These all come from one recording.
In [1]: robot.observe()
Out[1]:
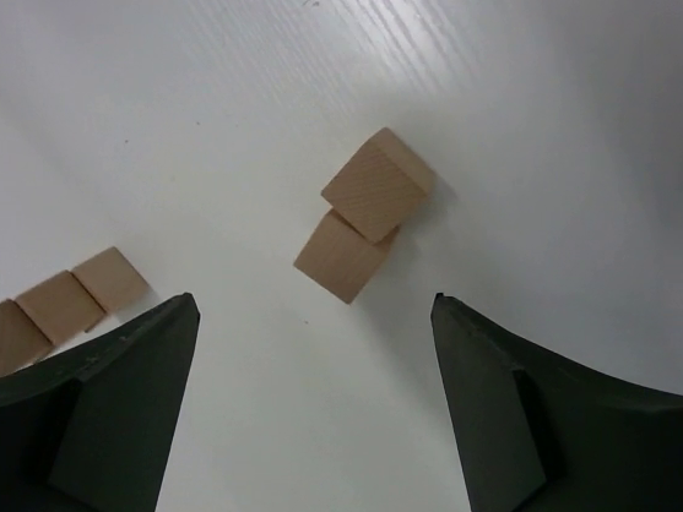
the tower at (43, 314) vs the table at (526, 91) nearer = the table
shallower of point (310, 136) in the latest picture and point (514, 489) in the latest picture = point (514, 489) in the latest picture
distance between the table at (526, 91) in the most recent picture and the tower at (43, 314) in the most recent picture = 0.23 m
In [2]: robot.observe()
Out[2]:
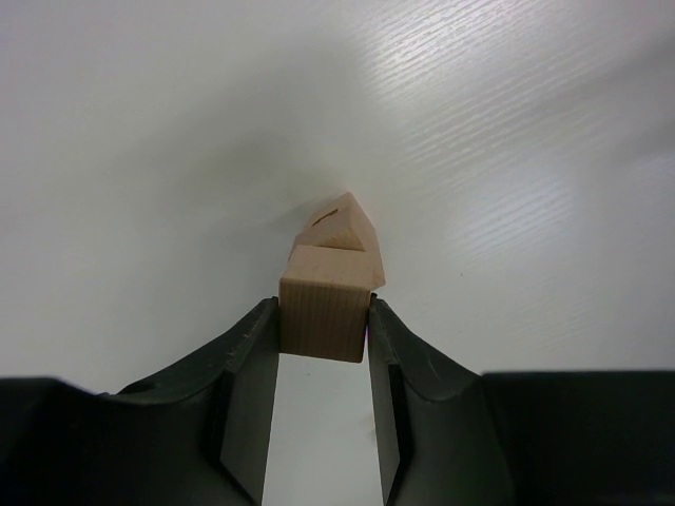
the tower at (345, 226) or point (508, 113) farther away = point (508, 113)
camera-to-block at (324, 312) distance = 0.13 m
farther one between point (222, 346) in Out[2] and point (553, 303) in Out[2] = point (553, 303) in Out[2]
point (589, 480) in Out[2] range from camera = 0.03 m
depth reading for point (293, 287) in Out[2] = 0.13 m
